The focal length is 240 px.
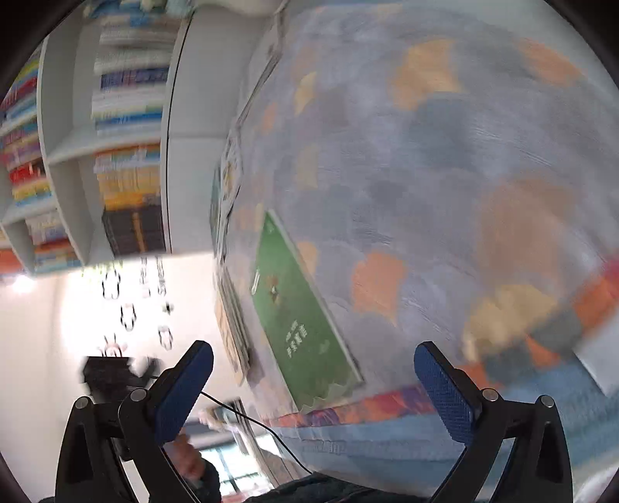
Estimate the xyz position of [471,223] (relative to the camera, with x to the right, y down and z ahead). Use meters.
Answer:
(0.074, -0.024, 0.091)

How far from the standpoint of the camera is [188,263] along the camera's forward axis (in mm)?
2040

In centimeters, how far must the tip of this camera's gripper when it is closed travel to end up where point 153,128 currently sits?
67.3

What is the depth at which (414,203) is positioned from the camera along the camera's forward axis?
11.7 centimetres

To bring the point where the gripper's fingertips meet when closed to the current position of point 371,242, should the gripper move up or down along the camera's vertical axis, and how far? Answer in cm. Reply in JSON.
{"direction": "up", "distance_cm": 5.7}

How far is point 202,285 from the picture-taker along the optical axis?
1981mm

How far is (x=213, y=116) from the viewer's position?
50.3 cm

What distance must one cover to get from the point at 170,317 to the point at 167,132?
1.633 m

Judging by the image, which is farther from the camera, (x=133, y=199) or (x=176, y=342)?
(x=176, y=342)

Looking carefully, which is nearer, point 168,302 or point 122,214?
point 122,214

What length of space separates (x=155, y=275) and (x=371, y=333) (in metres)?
2.218

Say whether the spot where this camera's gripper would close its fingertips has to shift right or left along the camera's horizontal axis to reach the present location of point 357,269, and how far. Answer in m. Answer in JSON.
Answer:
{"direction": "right", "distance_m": 0.031}

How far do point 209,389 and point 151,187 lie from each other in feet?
4.902

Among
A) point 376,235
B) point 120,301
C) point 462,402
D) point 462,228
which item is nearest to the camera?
point 462,402

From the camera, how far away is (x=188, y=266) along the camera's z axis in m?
2.026

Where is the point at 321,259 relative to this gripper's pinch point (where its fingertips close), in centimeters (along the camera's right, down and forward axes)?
(0.7, -5.0, 7.7)

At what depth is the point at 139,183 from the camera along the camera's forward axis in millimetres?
551

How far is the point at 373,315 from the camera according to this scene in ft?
0.532

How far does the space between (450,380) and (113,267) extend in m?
2.482

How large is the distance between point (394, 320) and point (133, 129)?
0.715 meters

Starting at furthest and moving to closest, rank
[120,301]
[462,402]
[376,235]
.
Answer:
[120,301]
[376,235]
[462,402]

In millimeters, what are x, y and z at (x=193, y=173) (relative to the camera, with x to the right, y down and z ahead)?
(-360, -308, 619)

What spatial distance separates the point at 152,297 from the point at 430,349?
217.0 centimetres

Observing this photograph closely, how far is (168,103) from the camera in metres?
0.408

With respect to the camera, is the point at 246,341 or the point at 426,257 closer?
the point at 426,257

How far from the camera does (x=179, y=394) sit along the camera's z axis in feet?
0.233

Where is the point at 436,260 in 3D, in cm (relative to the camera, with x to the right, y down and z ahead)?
(6.4, -0.8, 11.1)
